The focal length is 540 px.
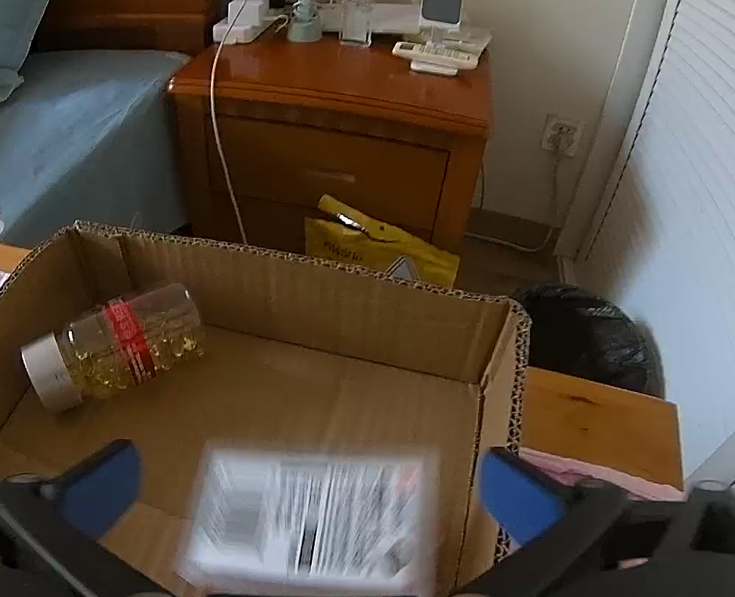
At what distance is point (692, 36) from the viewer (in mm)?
723

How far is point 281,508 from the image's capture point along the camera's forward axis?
212 millimetres

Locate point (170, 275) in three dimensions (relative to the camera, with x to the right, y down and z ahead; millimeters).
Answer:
(-104, -13, 278)

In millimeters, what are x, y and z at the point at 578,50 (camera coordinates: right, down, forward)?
(431, -496, 956)

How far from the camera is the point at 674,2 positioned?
77.8 cm

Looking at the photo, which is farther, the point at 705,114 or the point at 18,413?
the point at 705,114

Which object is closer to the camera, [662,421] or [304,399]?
[304,399]

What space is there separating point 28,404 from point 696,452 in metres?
0.687

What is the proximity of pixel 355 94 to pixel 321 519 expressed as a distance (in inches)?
24.88

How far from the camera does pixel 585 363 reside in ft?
2.592

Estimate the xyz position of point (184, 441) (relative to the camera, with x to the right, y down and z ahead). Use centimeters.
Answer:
(-8.8, 6.9, 24.7)

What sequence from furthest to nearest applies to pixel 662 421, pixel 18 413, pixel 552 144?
pixel 552 144, pixel 662 421, pixel 18 413

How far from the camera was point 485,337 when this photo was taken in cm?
26.6

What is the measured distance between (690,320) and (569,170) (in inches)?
22.09

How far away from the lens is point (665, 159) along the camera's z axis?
828mm

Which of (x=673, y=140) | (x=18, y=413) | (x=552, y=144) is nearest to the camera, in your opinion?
(x=18, y=413)

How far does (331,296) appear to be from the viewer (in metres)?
0.268

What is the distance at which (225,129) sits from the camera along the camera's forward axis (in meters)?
0.770

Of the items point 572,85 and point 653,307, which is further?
point 572,85

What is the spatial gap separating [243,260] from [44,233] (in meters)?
0.445

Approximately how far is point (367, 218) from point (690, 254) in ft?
1.620

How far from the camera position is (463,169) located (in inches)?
30.06

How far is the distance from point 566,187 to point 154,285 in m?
1.085
